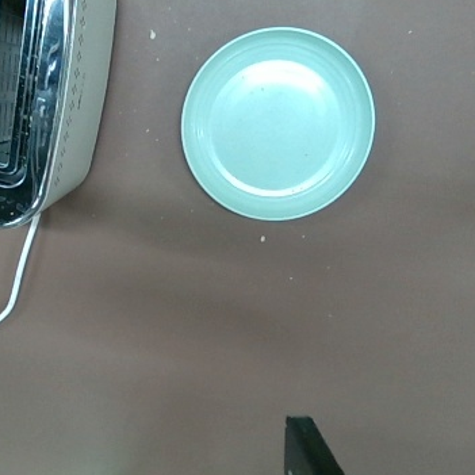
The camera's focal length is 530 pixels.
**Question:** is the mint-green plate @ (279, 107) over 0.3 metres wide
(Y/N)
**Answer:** N

